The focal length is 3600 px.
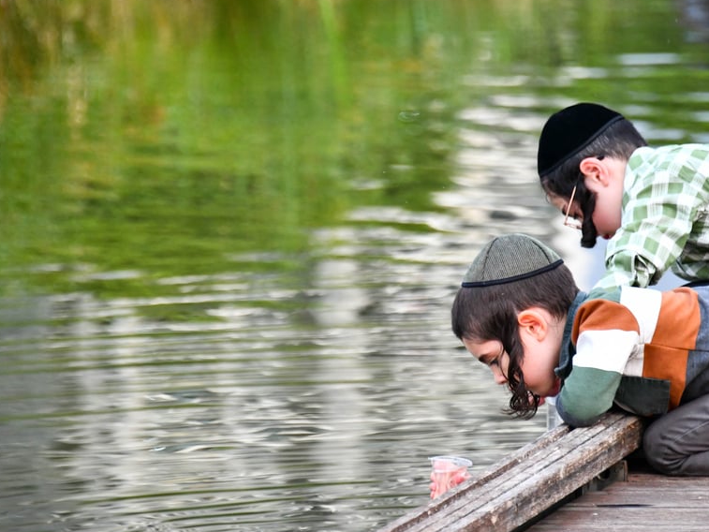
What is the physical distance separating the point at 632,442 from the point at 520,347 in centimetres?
30

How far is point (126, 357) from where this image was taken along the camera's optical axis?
10.3m

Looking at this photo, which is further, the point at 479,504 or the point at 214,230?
the point at 214,230

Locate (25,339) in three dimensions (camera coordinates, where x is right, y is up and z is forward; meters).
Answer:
(-0.98, -0.22, 10.70)

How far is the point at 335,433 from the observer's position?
350 inches

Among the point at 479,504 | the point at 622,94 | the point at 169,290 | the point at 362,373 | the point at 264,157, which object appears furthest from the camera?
the point at 622,94

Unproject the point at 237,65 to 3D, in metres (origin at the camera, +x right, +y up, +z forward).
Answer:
(-0.72, 1.24, 22.23)

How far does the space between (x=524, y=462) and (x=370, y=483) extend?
1652mm

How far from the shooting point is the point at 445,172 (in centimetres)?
1569

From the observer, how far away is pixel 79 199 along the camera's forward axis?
14731mm

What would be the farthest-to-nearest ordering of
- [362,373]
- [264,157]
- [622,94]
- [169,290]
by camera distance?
[622,94], [264,157], [169,290], [362,373]

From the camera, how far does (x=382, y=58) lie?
75.1ft

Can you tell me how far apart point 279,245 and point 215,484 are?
16.2ft

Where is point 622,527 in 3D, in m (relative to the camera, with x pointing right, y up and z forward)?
(0.47, -0.46, 6.35)

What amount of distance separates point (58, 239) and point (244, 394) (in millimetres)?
3976

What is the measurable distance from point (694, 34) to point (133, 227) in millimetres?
11559

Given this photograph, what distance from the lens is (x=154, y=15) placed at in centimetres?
2738

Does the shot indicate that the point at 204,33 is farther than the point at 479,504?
Yes

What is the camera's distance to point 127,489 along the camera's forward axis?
26.8 feet

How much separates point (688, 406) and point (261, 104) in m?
12.5

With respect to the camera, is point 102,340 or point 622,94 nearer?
point 102,340

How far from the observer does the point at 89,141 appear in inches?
677

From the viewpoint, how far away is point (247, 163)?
16.2 m
